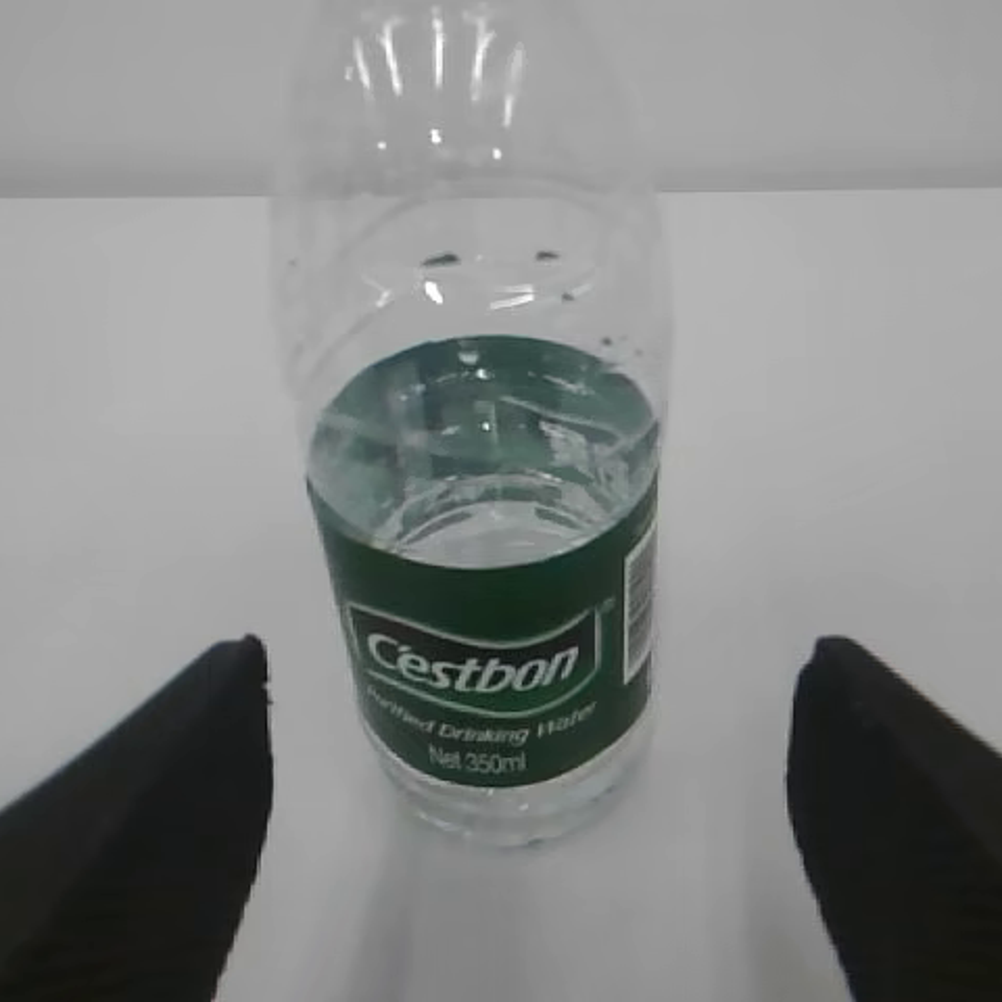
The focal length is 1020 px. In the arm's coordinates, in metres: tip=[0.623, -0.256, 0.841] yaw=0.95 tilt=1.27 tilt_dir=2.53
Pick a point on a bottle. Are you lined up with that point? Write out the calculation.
Bottle: at (479, 627)
Spot straight below the gripper: (541, 974)
Offset right in the picture: about -0.007 m
Offset up in the picture: about 0.026 m
Picture right, in the arm's axes = (cos(yaw), sin(yaw)) = (cos(0.95), sin(0.95)) = (0.582, 0.813)
Picture up, in the arm's axes = (-sin(yaw), cos(yaw)) = (-0.813, 0.582)
Move = offset right * picture right + offset up * picture up = -0.007 * (0.582, 0.813) + 0.026 * (-0.813, 0.582) = (-0.025, 0.009) m
New position = tip + move = (0.623, -0.256) + (-0.025, 0.009) = (0.598, -0.247) m
Length of the move = sqrt((-0.025)^2 + 0.009^2) = 0.027 m
Lined up (within 0.02 m)? 0.027 >= 0.02, so no
